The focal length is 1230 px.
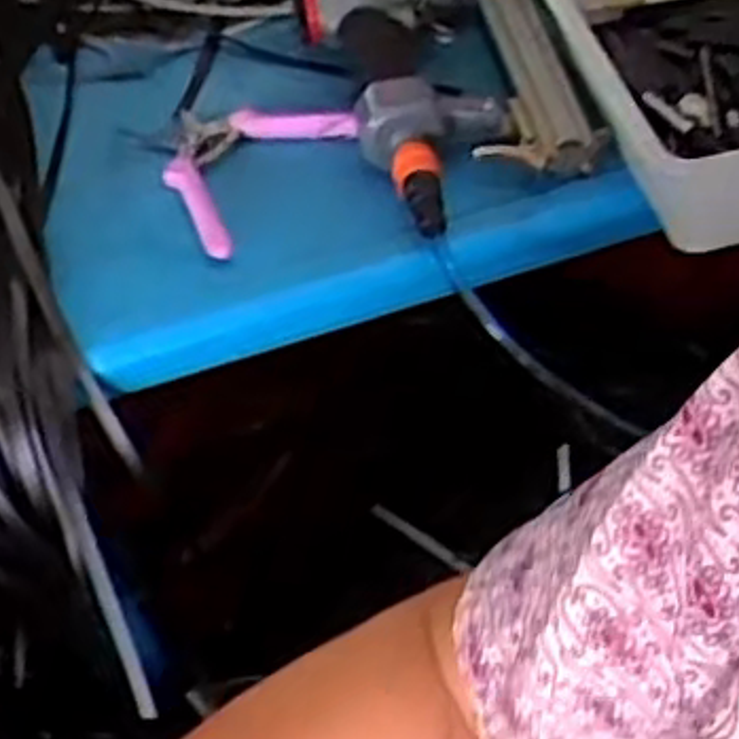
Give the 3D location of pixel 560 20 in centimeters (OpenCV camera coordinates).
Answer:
(12.5, -22.9, 80.2)

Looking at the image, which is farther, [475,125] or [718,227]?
[475,125]

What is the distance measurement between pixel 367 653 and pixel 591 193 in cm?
38.1

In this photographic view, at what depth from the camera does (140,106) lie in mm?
860

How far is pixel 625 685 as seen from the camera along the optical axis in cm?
34.6

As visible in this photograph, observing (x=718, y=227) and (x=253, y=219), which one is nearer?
(x=718, y=227)

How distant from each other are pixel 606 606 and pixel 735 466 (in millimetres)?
66

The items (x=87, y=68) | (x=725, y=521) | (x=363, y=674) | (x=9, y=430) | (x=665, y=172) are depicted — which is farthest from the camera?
(x=87, y=68)

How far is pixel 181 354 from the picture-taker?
0.72 meters

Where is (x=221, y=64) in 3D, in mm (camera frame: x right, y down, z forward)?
(-102, -212, 871)

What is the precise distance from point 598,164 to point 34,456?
37.3 cm

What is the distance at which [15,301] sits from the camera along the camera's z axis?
727mm

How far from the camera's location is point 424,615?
433 mm

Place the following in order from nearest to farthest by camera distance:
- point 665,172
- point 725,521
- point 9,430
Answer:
1. point 725,521
2. point 665,172
3. point 9,430

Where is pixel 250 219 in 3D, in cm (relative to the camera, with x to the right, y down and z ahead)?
(-7.1, -9.0, 75.0)

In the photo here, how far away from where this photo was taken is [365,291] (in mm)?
715

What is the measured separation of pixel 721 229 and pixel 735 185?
0.117 ft

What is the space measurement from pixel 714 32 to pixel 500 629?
565 mm

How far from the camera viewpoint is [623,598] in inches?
13.04

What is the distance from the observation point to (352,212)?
2.484 ft

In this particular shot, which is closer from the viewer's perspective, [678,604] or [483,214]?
[678,604]

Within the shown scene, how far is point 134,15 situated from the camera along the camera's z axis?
0.92m

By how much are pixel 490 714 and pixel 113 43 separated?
2.165 feet
